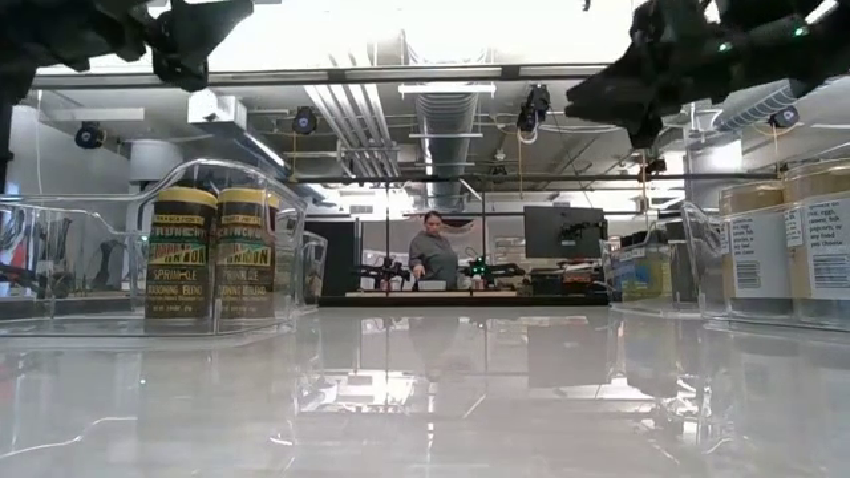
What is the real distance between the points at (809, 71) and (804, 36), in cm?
3.1
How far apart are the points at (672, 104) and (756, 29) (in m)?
0.084
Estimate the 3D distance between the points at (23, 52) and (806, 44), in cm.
62.1
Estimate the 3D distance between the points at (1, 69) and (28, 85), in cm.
7.2
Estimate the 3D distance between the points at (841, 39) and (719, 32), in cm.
9.6
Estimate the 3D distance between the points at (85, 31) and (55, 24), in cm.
2.4
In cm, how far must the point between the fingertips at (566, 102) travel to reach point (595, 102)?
3.4
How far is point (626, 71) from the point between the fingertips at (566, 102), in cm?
6.0
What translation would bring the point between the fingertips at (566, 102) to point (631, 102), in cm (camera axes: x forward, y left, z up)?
0.3, -6.7, 0.1
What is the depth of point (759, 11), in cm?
39.7
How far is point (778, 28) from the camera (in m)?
0.376
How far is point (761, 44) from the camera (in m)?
0.377
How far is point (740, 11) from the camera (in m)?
0.405
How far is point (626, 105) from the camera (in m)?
0.443
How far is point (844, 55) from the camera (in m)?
0.384
